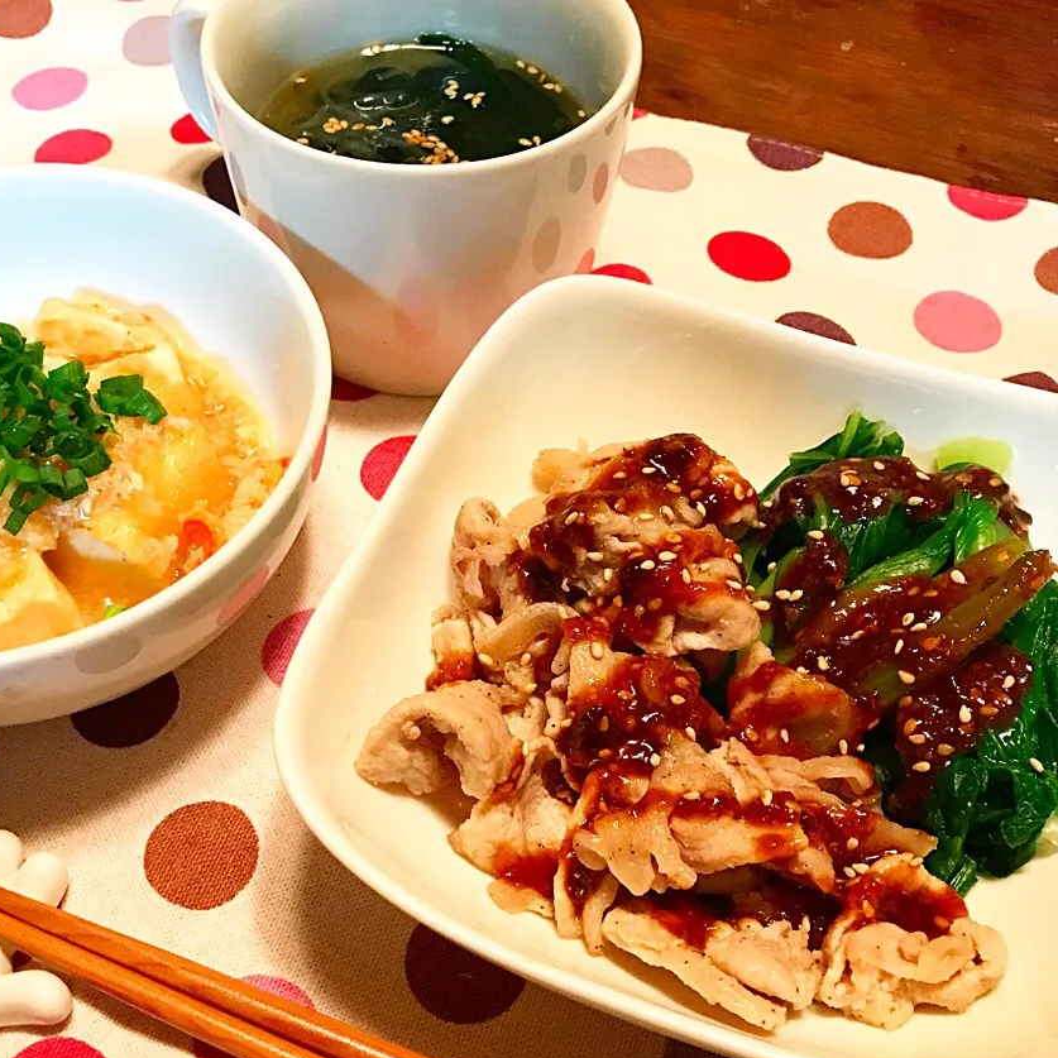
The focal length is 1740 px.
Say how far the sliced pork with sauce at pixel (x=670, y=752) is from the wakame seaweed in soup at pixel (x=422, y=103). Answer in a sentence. I get 19.5 cm.
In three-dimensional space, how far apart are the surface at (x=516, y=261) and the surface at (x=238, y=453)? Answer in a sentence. It comes to 8.0 cm.
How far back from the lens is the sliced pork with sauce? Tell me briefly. Roughly 33.6 cm from the viewpoint.
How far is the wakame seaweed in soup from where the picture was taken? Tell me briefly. 44.2 cm from the camera.
